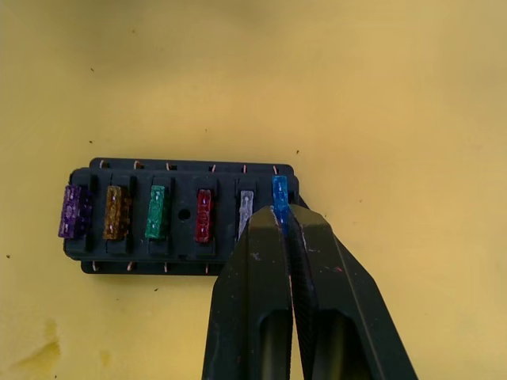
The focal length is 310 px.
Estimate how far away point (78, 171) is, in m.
0.125
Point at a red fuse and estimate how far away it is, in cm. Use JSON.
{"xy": [203, 214], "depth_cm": 12.2}
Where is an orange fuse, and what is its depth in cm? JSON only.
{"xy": [116, 213], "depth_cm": 11.9}
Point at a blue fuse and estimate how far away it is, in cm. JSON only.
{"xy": [279, 191], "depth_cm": 11.2}
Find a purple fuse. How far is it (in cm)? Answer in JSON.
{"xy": [72, 213], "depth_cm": 11.8}
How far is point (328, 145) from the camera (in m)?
0.156
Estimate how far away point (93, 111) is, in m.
0.153
